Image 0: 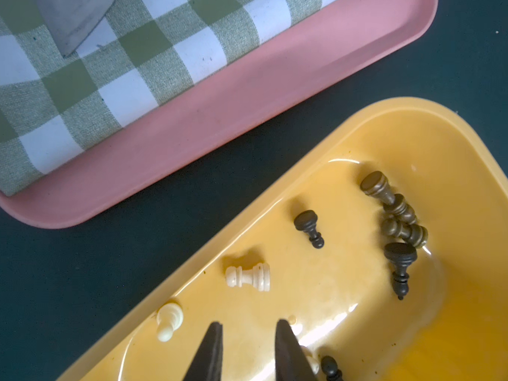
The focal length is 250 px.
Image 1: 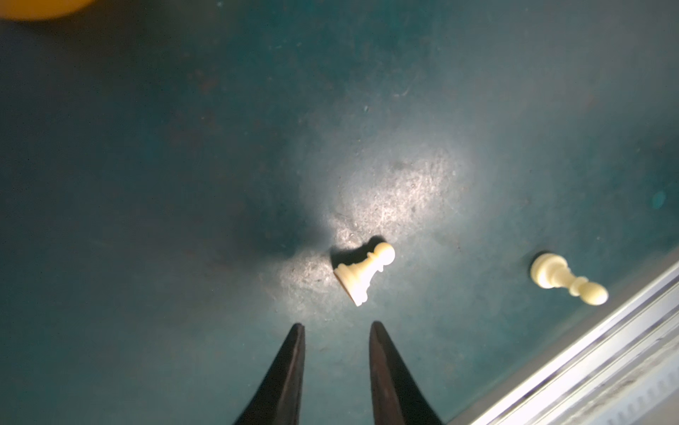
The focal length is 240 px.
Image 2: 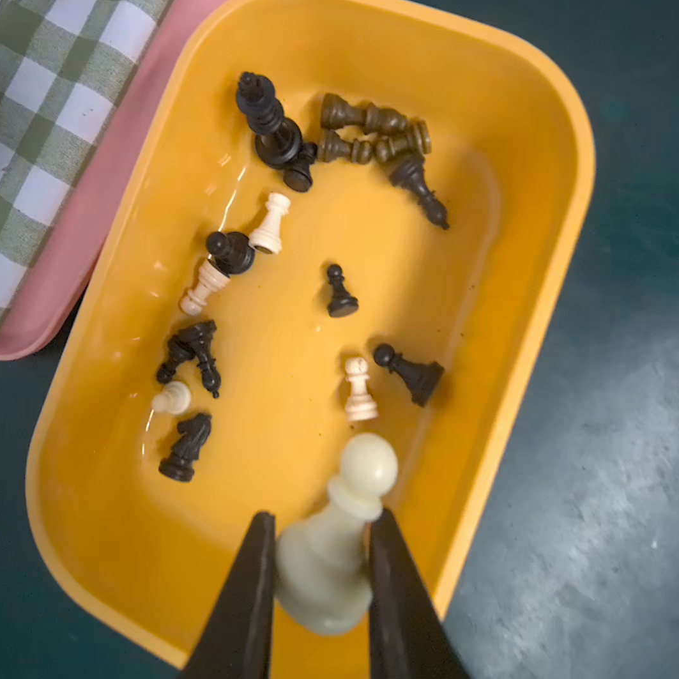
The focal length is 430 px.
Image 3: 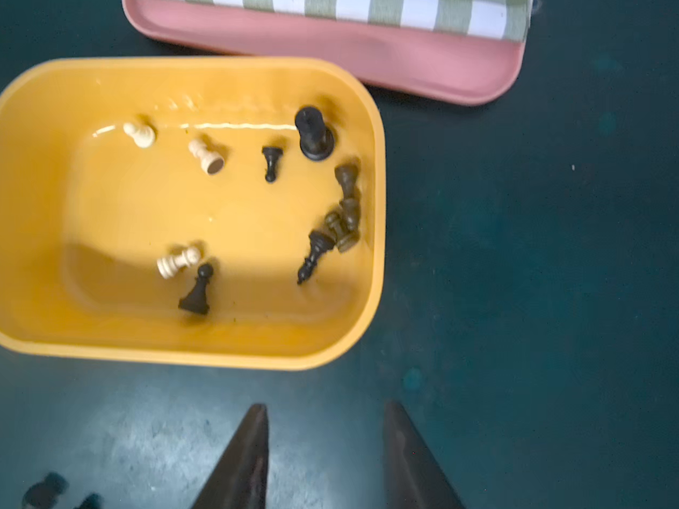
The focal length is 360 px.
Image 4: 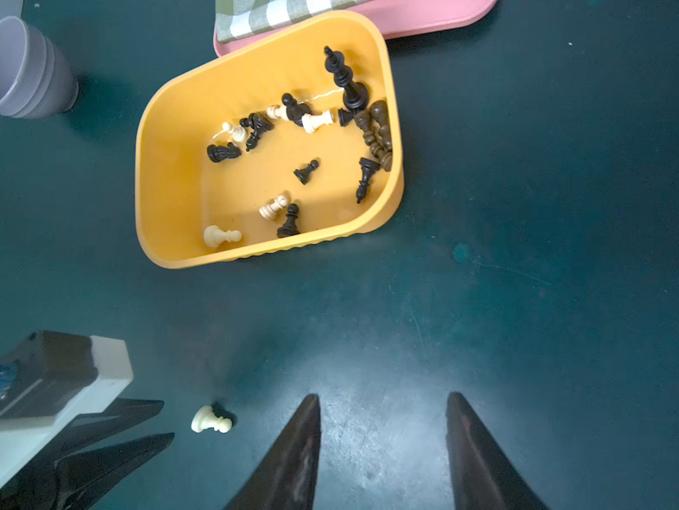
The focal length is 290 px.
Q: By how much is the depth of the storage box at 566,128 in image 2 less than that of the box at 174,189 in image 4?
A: 5.2 inches.
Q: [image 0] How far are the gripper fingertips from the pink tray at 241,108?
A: 4.7 inches.
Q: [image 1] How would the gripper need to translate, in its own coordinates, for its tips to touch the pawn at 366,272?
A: Right 0.6 inches, up 0.2 inches, forward 1.3 inches.
